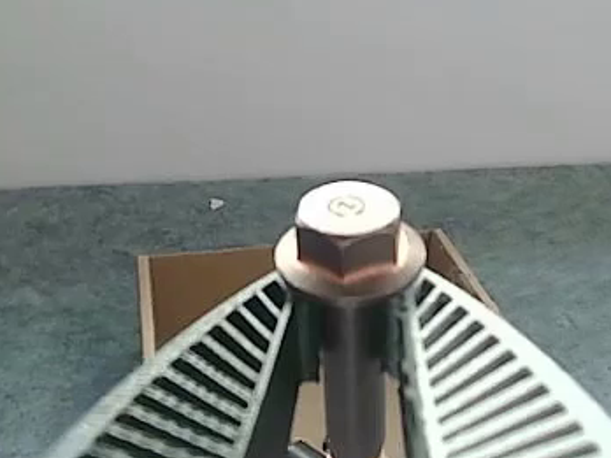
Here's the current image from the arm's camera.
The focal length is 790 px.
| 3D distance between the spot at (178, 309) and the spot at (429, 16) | 25.4 centimeters |
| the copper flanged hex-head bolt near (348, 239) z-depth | 11.8 centimeters |
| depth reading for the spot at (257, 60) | 50.1 centimeters |
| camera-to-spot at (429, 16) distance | 50.6 centimeters |
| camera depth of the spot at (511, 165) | 58.3 centimeters |
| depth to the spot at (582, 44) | 53.8 centimeters |
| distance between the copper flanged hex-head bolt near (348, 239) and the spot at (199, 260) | 26.9 centimeters |
